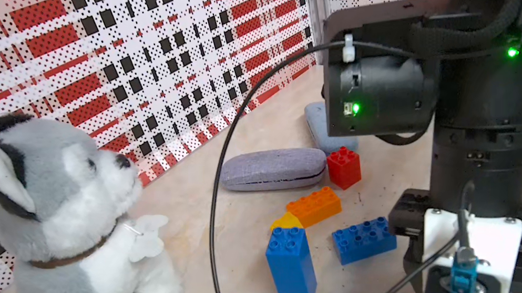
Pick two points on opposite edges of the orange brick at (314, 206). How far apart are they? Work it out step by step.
Actual size ≈ 5.8 cm
Endpoints: (296, 216), (337, 196)
Size in the image = √((337 - 296)² + (216 - 196)²) = 46 px
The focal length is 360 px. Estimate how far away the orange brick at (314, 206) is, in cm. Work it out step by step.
Distance = focal length × actual size / size in the image = 360 × 5.8 / 46 = 45.4 cm
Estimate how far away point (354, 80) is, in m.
0.20
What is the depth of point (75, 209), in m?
0.28
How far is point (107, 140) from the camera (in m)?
0.58
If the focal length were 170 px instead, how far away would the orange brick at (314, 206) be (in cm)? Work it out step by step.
Distance = focal length × actual size / size in the image = 170 × 5.8 / 46 = 21.4 cm
